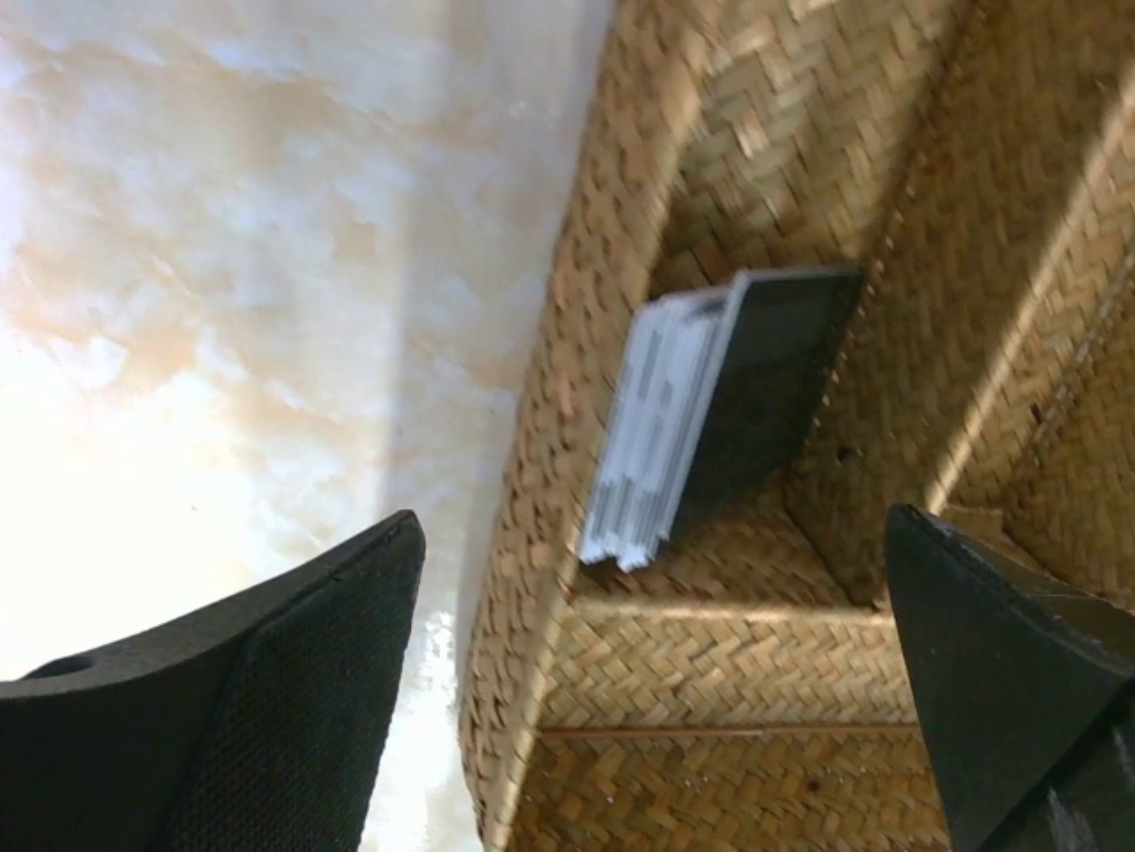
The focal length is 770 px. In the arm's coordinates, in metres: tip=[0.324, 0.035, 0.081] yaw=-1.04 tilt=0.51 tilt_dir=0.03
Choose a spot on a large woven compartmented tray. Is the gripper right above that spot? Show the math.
Large woven compartmented tray: at (1096, 169)
Spot straight below the gripper: (647, 504)
Offset right in the picture: about 0.089 m
Offset up in the picture: about 0.063 m
Picture right, in the arm's axes = (cos(yaw), sin(yaw)) = (cos(-1.04), sin(-1.04)) = (0.506, -0.862)
Picture up, in the arm's axes = (-sin(yaw), cos(yaw)) = (0.862, 0.506)
Move = offset right * picture right + offset up * picture up = 0.089 * (0.506, -0.862) + 0.063 * (0.862, 0.506) = (0.099, -0.045) m
Target = tip + move = (0.324, 0.035) + (0.099, -0.045) = (0.423, -0.010) m
Distance to move = sqrt(0.099^2 + (-0.045)^2) = 0.109 m
Lined up (within 0.02 m)? 0.109 >= 0.02, so no
